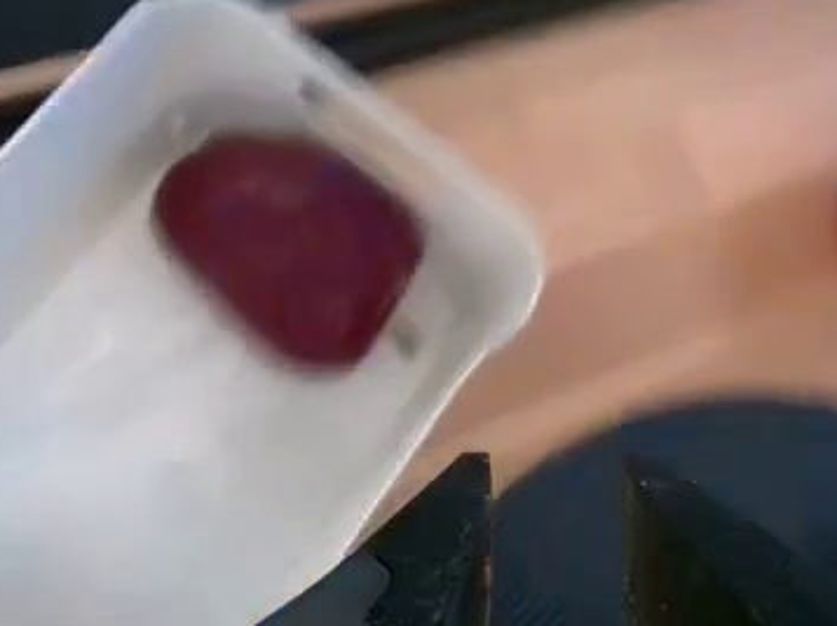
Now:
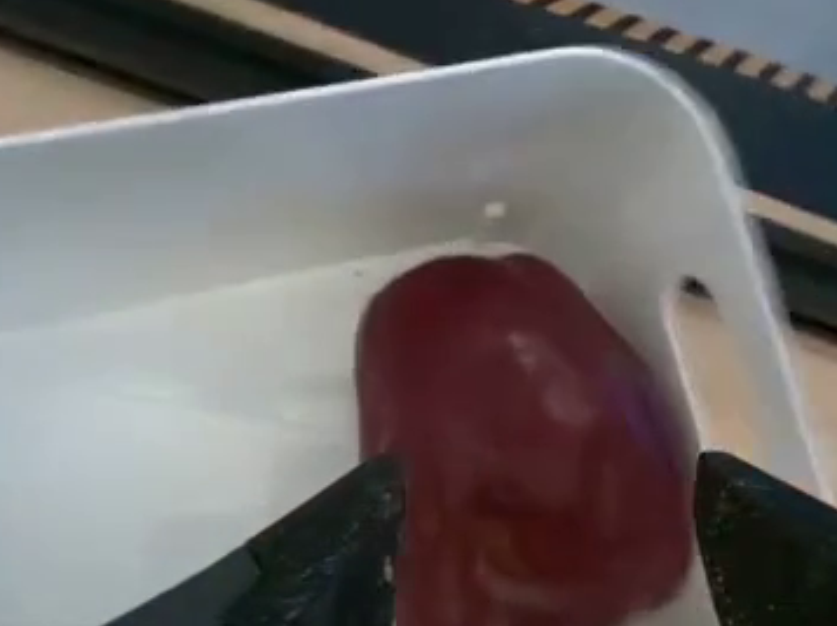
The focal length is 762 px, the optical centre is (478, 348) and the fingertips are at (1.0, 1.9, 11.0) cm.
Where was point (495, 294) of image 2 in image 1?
[215, 168]
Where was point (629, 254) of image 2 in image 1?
[265, 93]
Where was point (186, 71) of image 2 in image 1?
out of view
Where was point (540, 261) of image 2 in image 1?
[218, 141]
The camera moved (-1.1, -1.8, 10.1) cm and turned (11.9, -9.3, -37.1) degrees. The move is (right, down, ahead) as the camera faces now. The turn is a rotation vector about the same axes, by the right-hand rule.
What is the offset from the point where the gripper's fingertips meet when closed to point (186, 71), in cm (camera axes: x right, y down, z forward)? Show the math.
Same point in image 1: out of view, so can't triangulate
Depth ≈ 18.9 cm
Right of the camera = (x − centre x) × depth ÷ focal length = (186 − 478) × 18.9 ÷ 762 = -7.2 cm
Down from the camera = (y − centre y) × depth ÷ focal length = (71 − 348) × 18.9 ÷ 762 = -6.9 cm
From the fingertips = (right, down, depth) − fingertips = (-7.2, -6.9, 18.9) − (1.0, 1.9, 11.0) = (-8.2, -8.8, 7.9) cm
Between the fingers? no
